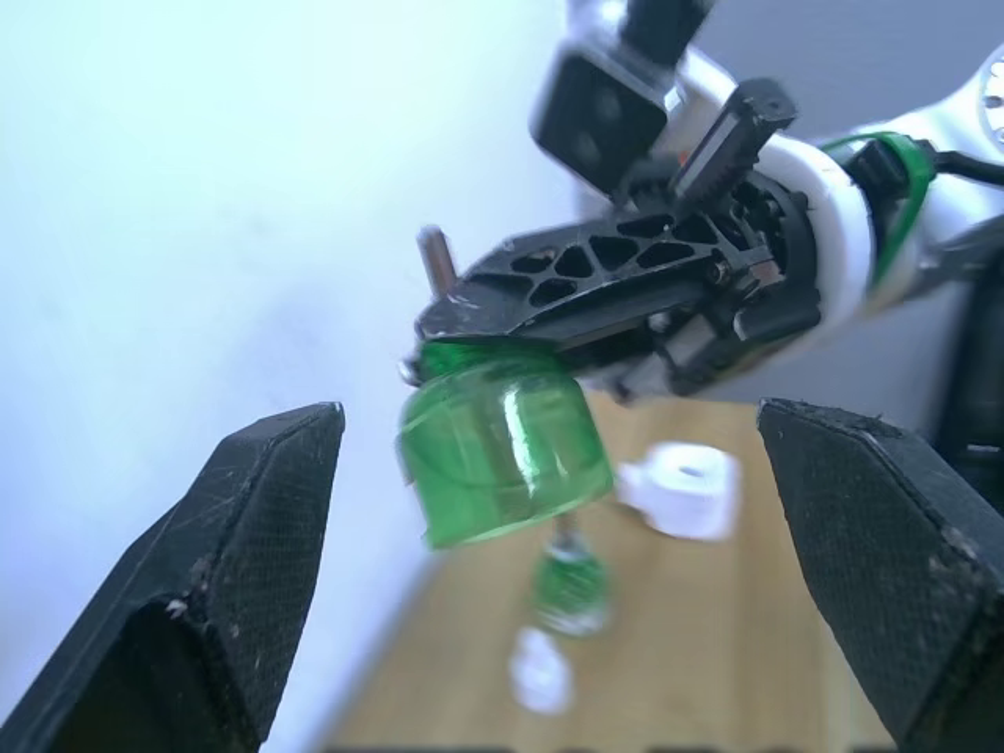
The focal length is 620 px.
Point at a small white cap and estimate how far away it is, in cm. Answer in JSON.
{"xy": [538, 672], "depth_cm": 35.2}
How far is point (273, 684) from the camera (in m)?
0.07
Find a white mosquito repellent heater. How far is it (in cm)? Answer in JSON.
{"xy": [683, 488], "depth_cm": 42.6}
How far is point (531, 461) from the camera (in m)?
0.11
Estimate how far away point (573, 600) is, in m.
0.38
